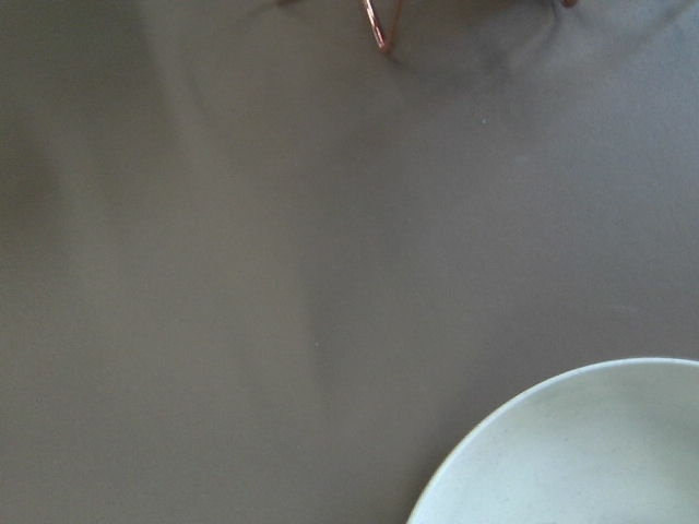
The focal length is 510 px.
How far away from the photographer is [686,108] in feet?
0.797

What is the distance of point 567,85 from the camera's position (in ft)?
0.798

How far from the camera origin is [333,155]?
9.15 inches

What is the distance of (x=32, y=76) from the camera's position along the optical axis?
23.5 centimetres

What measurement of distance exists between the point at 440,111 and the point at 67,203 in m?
0.174

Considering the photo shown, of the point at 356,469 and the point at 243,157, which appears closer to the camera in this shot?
the point at 356,469

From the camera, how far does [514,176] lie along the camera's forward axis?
23.4 centimetres

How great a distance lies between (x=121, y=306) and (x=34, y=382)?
4.6 cm

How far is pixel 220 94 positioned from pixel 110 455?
0.164 meters

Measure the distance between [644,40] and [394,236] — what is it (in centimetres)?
16.1

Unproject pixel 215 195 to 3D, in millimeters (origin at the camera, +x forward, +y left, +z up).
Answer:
(227, 60, 31)

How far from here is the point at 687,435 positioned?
8.24 inches

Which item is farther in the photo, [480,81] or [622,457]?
[480,81]

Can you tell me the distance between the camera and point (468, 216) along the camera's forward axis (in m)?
0.229

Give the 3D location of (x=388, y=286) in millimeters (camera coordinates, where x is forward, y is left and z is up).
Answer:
(222, -17, -9)

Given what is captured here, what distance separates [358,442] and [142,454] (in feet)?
0.289

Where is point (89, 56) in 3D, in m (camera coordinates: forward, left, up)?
(0.238, 0.122, 0.098)

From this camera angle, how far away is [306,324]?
0.715ft

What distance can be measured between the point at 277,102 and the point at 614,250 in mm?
168

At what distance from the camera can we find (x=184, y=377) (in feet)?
0.697
